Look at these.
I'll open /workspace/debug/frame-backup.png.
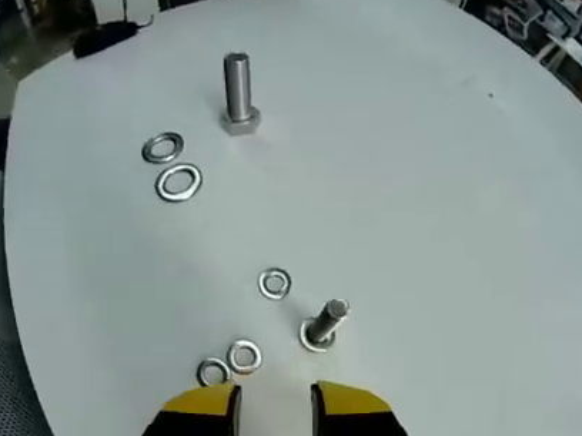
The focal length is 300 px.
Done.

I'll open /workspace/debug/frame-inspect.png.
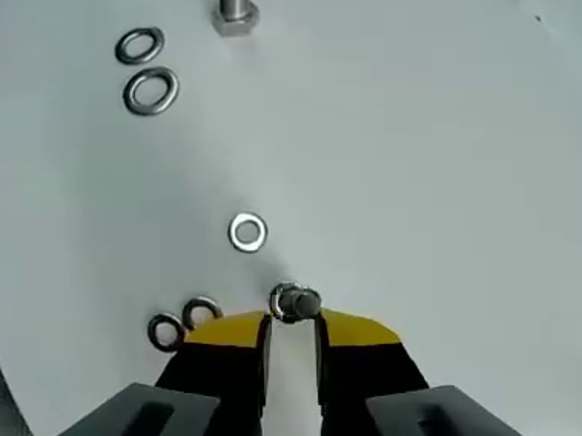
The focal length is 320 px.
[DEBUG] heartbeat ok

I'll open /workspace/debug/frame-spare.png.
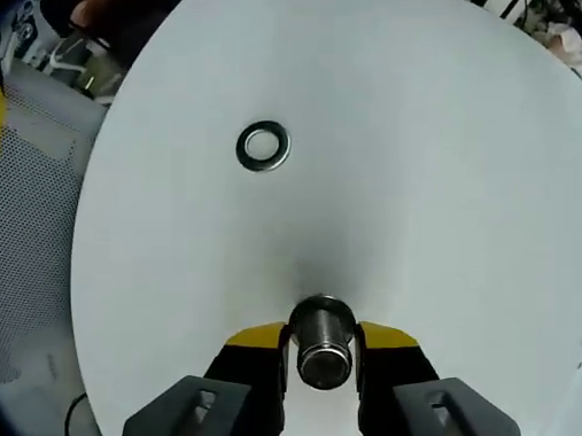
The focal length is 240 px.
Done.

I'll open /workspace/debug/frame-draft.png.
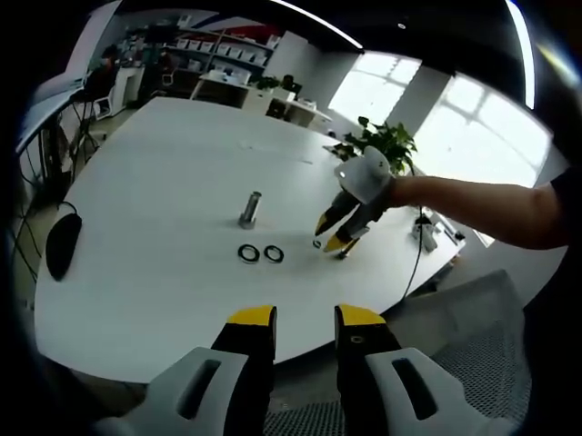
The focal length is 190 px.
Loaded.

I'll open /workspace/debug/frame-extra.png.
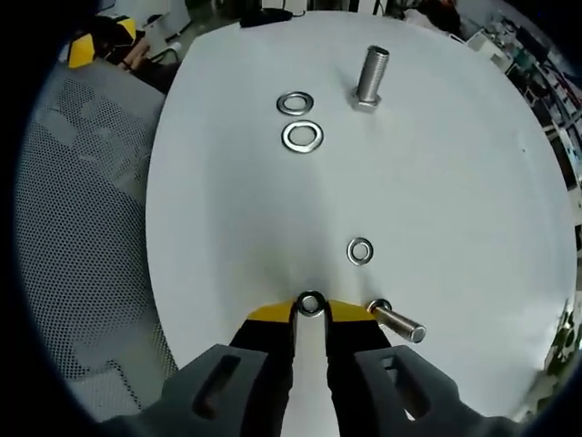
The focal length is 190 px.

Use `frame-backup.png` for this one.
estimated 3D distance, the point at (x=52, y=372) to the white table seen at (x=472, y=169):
39.2 cm
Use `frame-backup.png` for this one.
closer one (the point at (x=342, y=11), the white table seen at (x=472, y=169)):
the white table seen at (x=472, y=169)
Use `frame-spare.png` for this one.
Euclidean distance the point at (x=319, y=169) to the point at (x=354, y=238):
4.8 cm
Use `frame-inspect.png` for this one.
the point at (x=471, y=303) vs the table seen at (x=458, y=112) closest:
the point at (x=471, y=303)
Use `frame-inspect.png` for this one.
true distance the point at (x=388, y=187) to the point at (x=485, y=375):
13.4 cm
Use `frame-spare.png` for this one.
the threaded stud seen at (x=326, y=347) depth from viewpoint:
7.2 cm
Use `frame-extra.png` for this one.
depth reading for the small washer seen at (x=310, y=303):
12.4 cm
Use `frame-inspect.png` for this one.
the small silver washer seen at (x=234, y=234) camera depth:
16.1 cm
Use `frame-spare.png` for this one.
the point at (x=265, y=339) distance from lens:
8.9 cm
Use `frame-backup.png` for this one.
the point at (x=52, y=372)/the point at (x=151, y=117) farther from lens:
the point at (x=151, y=117)
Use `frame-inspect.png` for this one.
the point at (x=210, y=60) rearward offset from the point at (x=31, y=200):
3.5 cm
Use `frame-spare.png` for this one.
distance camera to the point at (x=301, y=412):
12.8 cm
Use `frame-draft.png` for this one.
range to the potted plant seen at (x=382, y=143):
93.6 cm
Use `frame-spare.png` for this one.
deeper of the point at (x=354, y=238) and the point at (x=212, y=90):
the point at (x=212, y=90)
